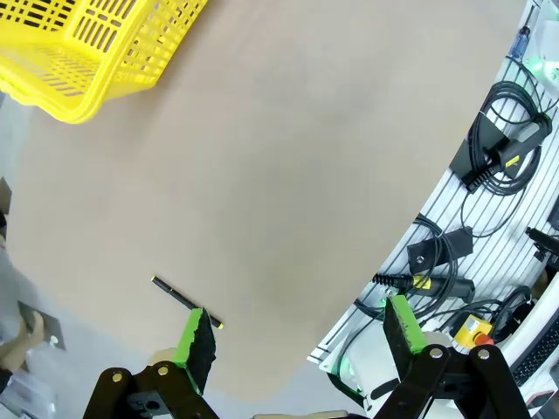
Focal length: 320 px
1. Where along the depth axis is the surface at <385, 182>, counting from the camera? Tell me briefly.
The surface at <385, 182> is at a depth of 40.3cm.
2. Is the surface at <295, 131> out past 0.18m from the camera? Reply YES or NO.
YES
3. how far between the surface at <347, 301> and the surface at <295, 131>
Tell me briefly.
Taking depth into account, the surface at <347, 301> and the surface at <295, 131> are 26.6cm apart.
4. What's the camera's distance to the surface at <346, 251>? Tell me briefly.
Measured from the camera, the surface at <346, 251> is 43.9cm away.
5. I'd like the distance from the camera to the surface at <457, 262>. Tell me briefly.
The camera is separated from the surface at <457, 262> by 57.8cm.
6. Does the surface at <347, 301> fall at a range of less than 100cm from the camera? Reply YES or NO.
YES
